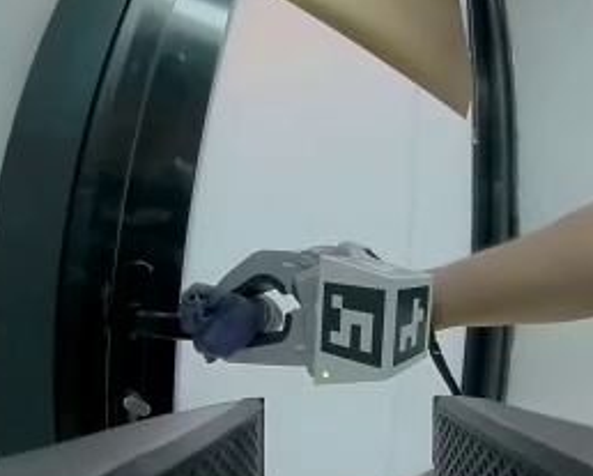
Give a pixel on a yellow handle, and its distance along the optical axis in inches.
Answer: I can't answer that: there isn't a yellow handle in the photo.
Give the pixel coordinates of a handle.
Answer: (150, 320)
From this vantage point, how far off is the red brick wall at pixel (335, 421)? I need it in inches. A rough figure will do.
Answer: This photo doesn't show any red brick wall.
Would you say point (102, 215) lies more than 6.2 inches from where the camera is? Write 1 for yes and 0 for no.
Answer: 1
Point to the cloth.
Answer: (212, 320)
